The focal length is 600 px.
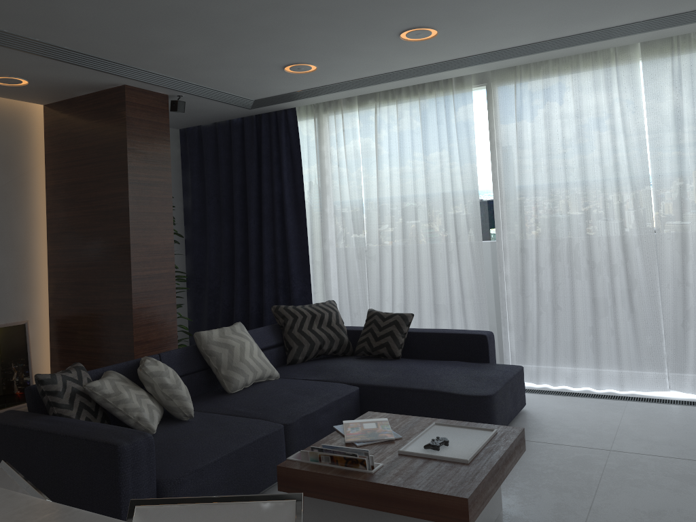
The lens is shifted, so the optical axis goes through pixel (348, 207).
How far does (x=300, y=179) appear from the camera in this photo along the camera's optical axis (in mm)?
5870

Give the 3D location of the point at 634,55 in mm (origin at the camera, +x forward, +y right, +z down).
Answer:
(4444, 2121, -1125)

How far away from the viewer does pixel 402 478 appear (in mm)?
2226

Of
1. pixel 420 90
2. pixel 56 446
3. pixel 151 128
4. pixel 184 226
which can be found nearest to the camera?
pixel 56 446

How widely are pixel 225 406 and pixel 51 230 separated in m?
2.66

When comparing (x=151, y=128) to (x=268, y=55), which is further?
(x=151, y=128)

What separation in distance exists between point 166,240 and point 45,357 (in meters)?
1.54

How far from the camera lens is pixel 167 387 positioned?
10.5ft

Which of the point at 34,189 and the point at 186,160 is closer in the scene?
the point at 34,189

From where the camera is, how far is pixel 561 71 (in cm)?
470

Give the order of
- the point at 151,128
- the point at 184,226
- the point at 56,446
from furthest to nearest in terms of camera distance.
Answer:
the point at 184,226 → the point at 151,128 → the point at 56,446

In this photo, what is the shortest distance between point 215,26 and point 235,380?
217cm

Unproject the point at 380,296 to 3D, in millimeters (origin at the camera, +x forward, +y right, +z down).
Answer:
(5440, 293, 809)

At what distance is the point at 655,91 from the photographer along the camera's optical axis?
14.3 ft

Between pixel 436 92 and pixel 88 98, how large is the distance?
9.61ft

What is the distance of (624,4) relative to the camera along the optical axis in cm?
359

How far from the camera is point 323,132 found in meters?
5.84

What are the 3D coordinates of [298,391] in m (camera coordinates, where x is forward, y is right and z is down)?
(3.72, -0.31, 1.14)

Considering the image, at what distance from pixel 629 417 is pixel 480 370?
0.97 metres

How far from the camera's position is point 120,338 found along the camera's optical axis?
470cm

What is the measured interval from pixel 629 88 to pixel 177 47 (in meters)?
3.25

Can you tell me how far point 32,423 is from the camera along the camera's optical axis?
2634 millimetres
